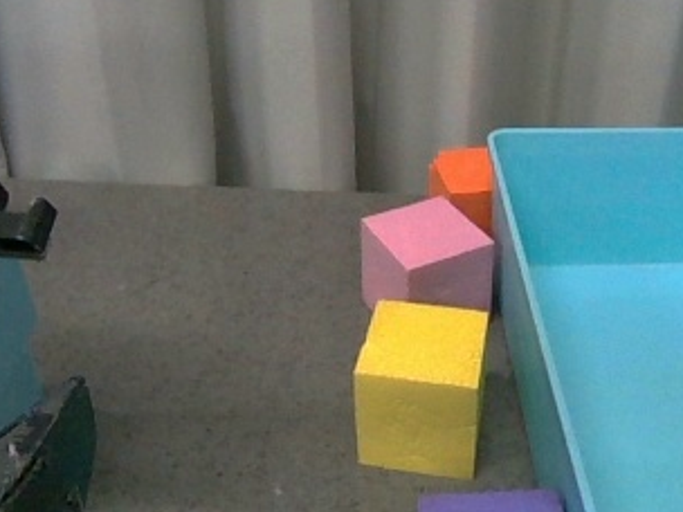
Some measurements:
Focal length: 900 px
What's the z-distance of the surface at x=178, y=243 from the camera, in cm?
64.2 centimetres.

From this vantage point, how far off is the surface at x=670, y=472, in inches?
Looks like 17.8 inches.

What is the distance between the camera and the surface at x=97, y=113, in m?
The surface at x=97, y=113 sits about 0.686 metres away.

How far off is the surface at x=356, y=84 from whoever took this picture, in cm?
Maybe 69.2 centimetres.

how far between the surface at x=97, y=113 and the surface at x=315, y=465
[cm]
Looks like 35.5 centimetres.

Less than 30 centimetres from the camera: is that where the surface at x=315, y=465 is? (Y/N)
N

